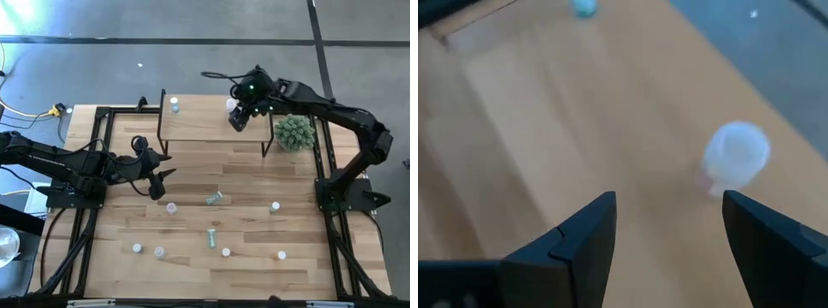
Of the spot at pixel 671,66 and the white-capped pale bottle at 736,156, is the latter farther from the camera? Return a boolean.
False

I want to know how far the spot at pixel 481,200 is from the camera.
~370 millimetres

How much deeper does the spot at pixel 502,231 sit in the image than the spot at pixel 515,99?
~111 millimetres

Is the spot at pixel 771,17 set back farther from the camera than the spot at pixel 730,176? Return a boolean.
True

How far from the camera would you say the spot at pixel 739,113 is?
~218 millimetres

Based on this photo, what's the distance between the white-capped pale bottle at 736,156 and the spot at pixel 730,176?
~14 millimetres

